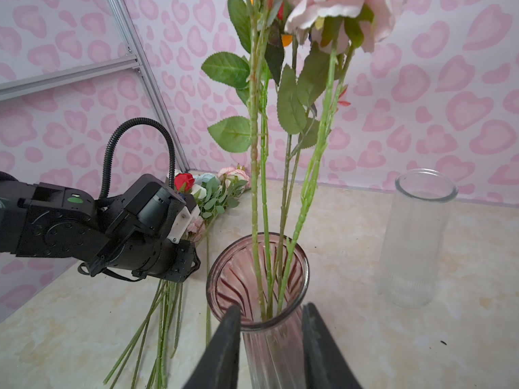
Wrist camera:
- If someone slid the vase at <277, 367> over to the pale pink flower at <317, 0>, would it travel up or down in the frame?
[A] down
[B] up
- B
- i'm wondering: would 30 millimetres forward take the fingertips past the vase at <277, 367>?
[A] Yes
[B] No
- B
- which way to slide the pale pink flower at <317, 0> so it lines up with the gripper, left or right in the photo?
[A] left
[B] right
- A
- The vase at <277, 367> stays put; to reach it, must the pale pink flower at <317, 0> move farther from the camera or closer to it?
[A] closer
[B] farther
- B
